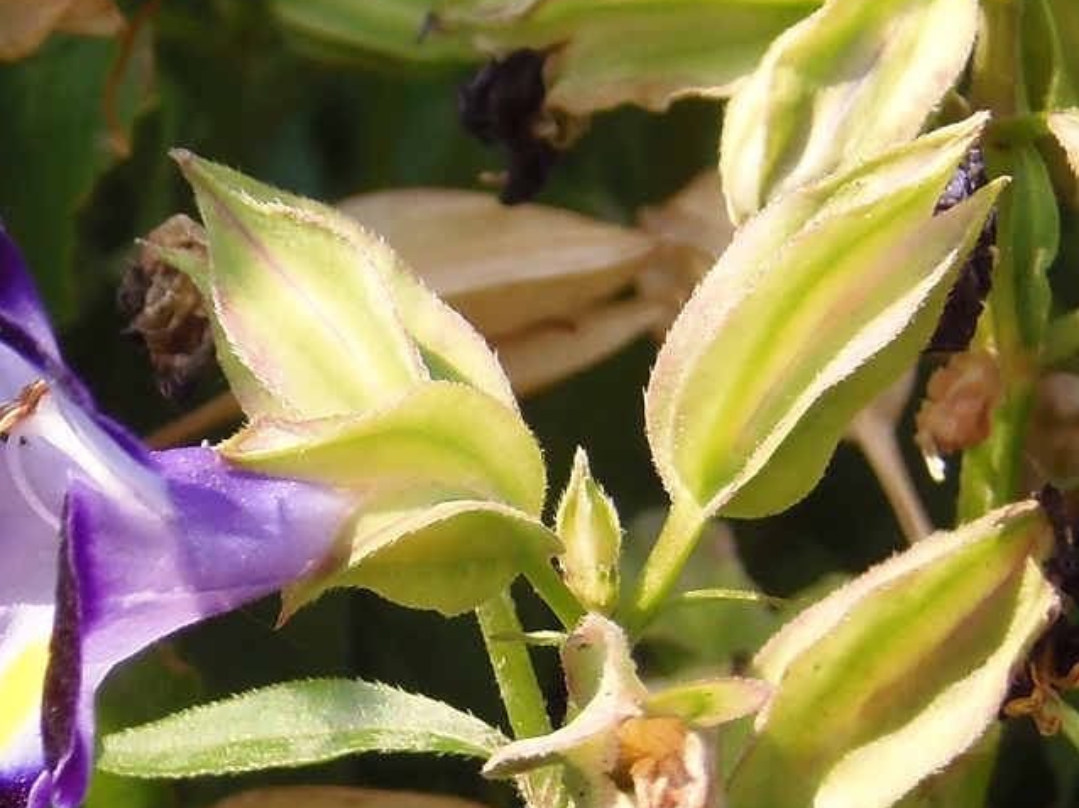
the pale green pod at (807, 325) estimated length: 1.8 cm
